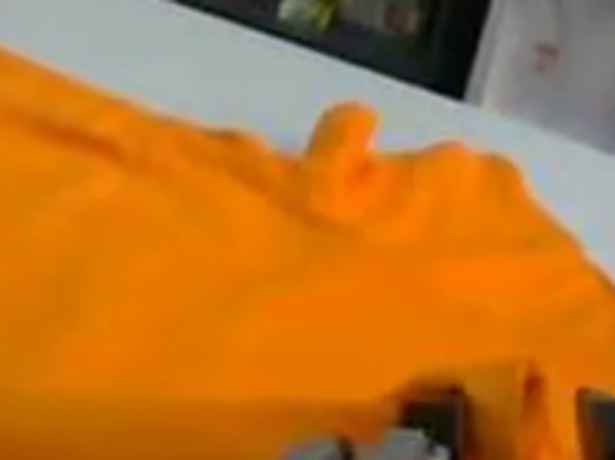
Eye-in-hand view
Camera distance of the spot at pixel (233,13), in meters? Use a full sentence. The estimated depth of the spot at pixel (233,13) from the camera is 1.736 meters.
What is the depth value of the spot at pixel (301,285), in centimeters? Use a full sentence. The camera is separated from the spot at pixel (301,285) by 39.0 centimeters.
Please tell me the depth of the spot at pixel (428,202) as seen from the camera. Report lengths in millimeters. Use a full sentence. In camera coordinates, the spot at pixel (428,202) has a depth of 467 millimeters.
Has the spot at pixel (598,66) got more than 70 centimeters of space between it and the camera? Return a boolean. True
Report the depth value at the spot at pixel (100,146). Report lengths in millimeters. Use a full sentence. The spot at pixel (100,146) sits 451 millimeters from the camera.
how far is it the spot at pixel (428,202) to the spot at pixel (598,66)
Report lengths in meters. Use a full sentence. The distance from the spot at pixel (428,202) to the spot at pixel (598,66) is 1.113 meters.
